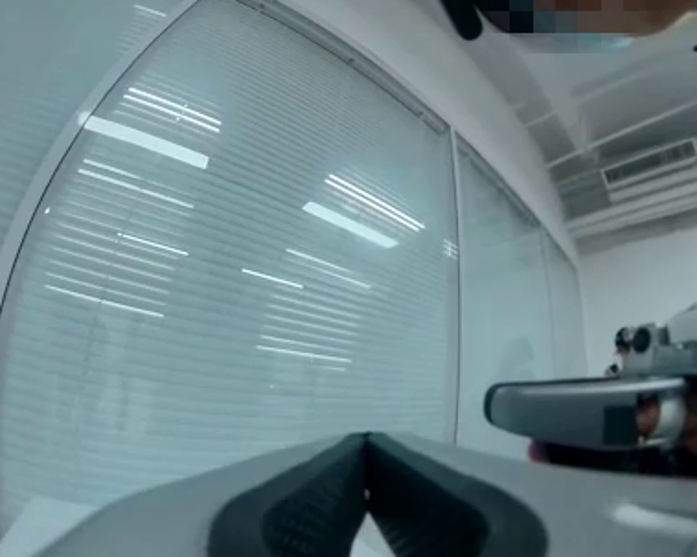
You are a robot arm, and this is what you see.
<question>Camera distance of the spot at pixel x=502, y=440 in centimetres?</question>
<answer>104.6</answer>
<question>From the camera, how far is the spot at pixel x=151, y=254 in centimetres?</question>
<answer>47.8</answer>
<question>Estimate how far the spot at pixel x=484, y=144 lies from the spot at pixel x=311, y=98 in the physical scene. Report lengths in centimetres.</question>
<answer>125.9</answer>
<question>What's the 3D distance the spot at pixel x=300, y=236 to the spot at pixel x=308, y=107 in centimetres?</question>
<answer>45.0</answer>
